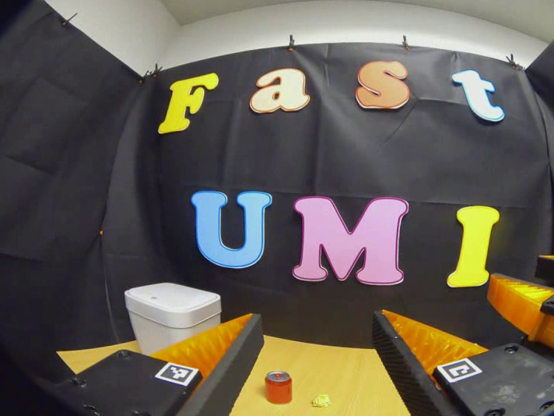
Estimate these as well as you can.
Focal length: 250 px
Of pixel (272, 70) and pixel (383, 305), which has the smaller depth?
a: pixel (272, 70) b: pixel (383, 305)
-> b
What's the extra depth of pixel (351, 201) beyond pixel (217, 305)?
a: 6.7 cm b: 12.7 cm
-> b
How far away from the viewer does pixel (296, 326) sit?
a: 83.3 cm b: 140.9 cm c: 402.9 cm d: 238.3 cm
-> a
